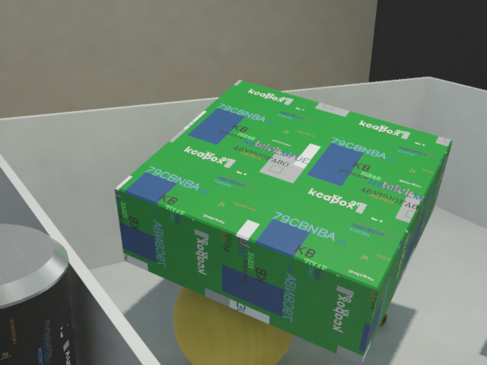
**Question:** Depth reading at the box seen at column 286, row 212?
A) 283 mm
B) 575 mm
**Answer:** A

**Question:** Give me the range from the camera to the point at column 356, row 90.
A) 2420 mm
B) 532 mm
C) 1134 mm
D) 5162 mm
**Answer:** B

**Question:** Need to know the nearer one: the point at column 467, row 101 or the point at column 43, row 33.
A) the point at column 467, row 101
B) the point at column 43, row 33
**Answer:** A

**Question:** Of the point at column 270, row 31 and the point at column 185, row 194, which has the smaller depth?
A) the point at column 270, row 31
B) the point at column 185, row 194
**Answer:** B

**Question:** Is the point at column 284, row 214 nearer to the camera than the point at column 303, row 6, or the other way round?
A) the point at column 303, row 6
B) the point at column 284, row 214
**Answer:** B

